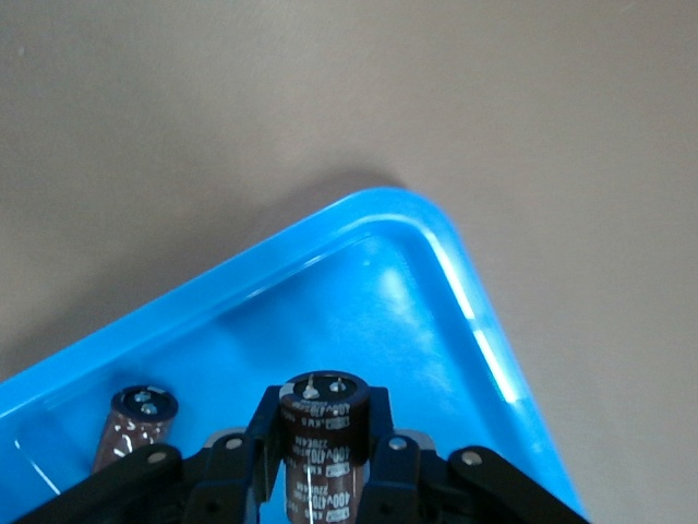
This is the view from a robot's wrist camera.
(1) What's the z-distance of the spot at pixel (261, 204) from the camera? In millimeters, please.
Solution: I'd say 202 millimeters.
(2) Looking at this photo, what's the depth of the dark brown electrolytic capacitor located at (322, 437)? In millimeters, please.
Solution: Around 128 millimeters.
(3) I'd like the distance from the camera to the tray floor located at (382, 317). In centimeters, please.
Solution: Close to 21.6 centimeters.
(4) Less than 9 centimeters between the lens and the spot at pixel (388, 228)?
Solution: nope
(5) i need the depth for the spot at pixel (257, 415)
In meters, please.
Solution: Close to 0.138 meters.
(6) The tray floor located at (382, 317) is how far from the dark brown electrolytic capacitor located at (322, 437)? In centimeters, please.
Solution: That's roughly 9.5 centimeters.
